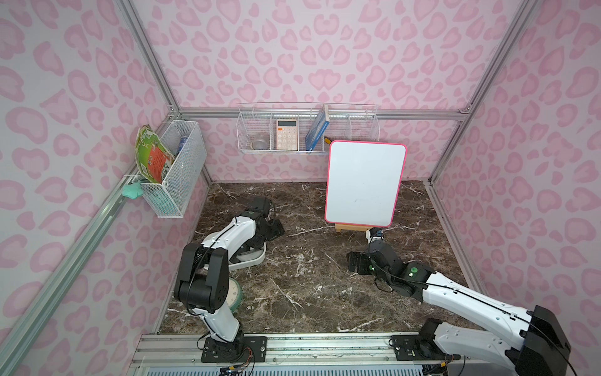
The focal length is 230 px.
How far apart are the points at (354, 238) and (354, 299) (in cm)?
25.3
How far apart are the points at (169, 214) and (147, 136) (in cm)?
26.1
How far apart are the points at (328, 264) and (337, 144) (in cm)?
46.9
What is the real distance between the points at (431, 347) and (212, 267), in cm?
62.3
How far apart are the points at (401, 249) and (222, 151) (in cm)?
93.1
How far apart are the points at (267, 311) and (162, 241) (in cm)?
48.4
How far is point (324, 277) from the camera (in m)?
0.905
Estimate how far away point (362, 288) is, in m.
0.878
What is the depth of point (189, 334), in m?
0.789
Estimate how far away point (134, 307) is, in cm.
75.4
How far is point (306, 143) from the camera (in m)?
1.008
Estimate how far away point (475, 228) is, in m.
0.978
